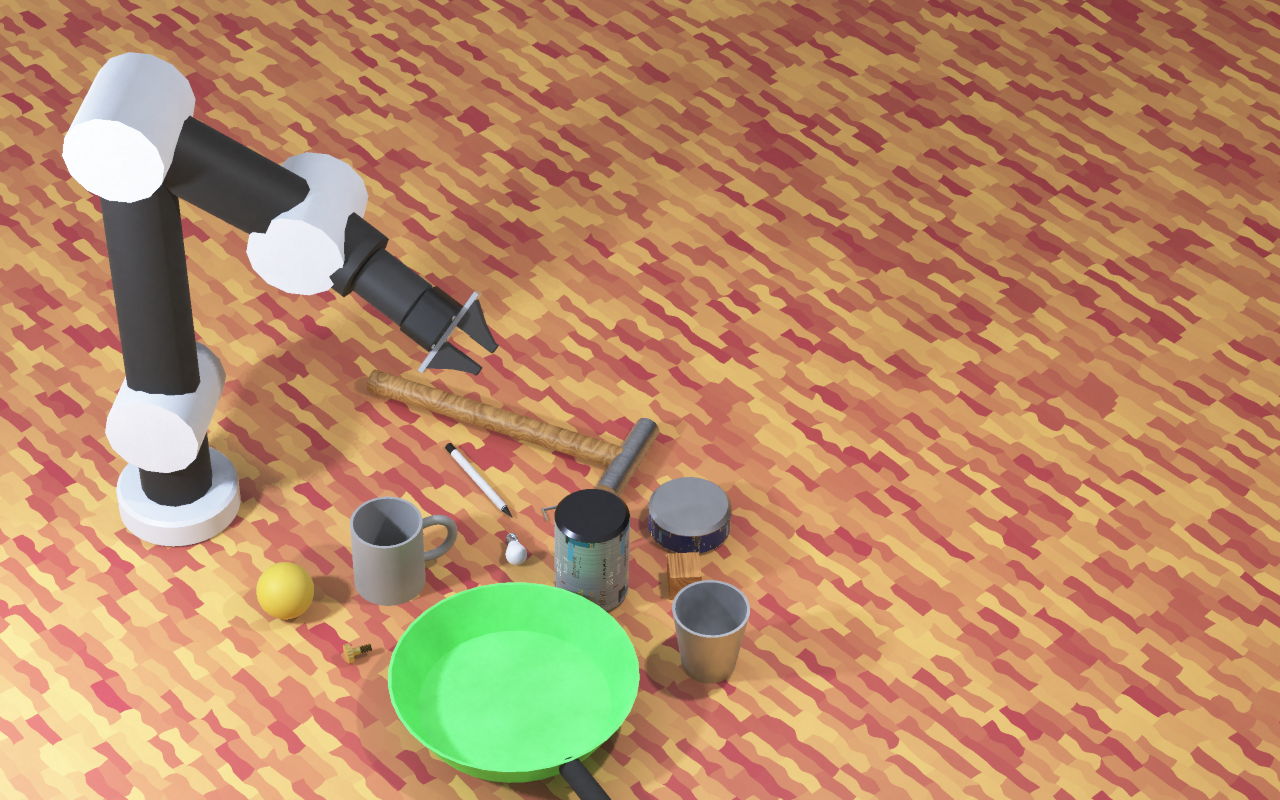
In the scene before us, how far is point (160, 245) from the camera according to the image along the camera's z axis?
2.618 m

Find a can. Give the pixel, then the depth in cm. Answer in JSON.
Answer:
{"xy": [593, 546], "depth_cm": 272.1}

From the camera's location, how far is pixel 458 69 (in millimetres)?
3453

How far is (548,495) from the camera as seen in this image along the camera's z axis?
9.560ft

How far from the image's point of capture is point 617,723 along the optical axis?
2.637 metres

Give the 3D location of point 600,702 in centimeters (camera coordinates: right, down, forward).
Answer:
(-3.8, 29.2, 270.3)

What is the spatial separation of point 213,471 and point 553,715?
465mm

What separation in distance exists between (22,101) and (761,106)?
89.5cm

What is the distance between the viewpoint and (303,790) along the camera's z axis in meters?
2.624

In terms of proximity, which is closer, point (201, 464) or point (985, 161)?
point (201, 464)

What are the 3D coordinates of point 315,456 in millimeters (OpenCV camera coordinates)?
(-342, 59, 2951)

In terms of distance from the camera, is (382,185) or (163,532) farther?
(382,185)

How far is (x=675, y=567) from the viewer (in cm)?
279.8

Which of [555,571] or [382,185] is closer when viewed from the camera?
[555,571]

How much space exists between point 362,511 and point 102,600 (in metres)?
0.276

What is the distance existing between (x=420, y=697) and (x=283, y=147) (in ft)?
2.910

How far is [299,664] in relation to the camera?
2.739 m

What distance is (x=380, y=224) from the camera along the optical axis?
3232mm
